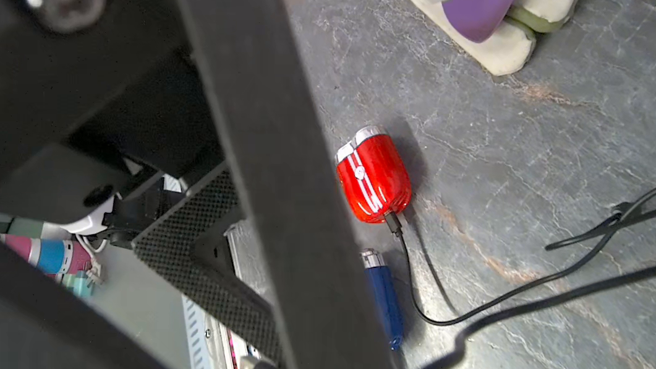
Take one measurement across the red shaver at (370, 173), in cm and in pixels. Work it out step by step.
True size: about 6.7 cm
Edge pixels: (353, 137), (390, 214)
Size in the image = sqrt((390 - 353)^2 + (214 - 137)^2) = 85 px
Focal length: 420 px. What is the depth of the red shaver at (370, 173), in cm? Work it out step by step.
Depth = focal length * true size / size in the image = 420 * 6.7 / 85 = 33.1 cm
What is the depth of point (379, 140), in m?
0.337
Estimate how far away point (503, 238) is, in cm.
27.5
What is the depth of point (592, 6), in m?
0.265
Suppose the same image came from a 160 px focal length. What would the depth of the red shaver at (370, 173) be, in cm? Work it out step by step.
Depth = focal length * true size / size in the image = 160 * 6.7 / 85 = 12.6 cm
